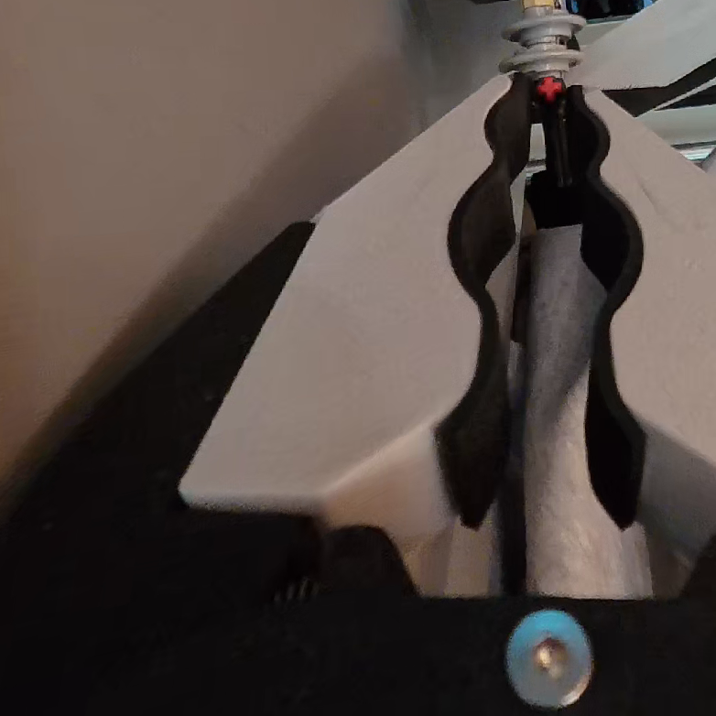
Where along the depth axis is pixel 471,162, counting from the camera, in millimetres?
102 mm.

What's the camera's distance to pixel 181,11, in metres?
0.103 m.

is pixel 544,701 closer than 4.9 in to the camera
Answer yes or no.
Yes.

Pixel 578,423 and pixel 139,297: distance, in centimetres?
17.0 cm.

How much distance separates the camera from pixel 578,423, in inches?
9.4 in.

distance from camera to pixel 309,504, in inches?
2.8 in.

